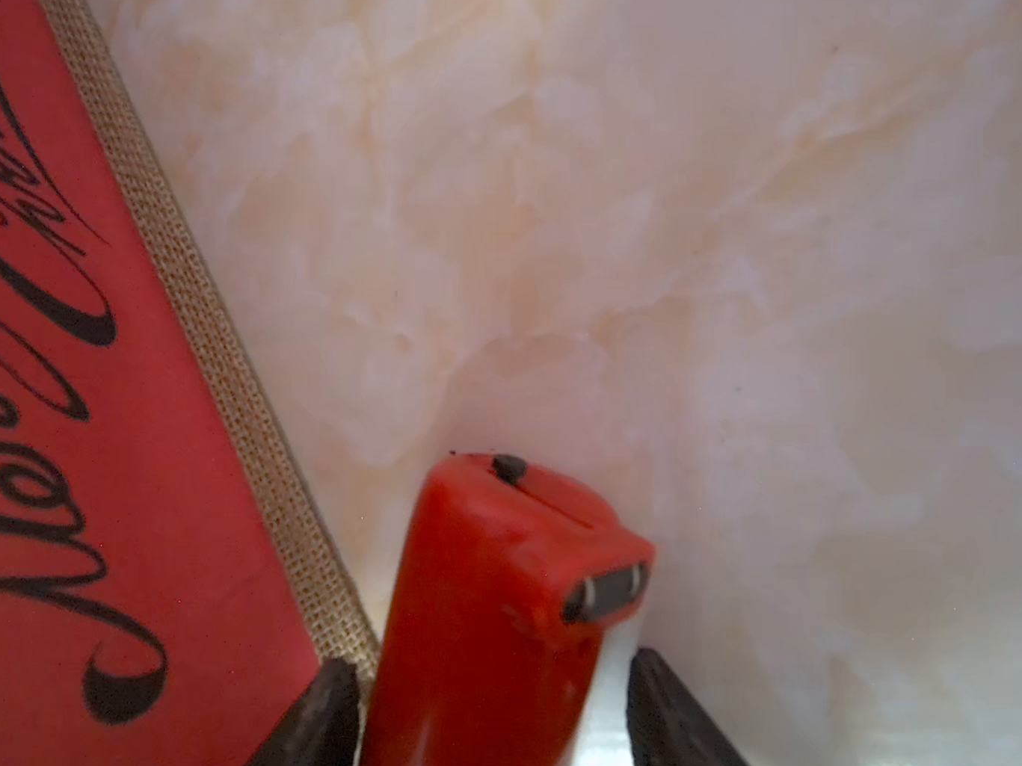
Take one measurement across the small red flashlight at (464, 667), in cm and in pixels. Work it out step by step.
Real size ~ 3.4 cm
Opposite edges: (383, 645), (586, 701)
Apparent size = sqrt((586 - 383)**2 + (701 - 645)**2) = 211 px
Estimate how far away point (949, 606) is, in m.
0.078
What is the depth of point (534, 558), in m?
0.070
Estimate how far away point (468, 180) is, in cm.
10.6
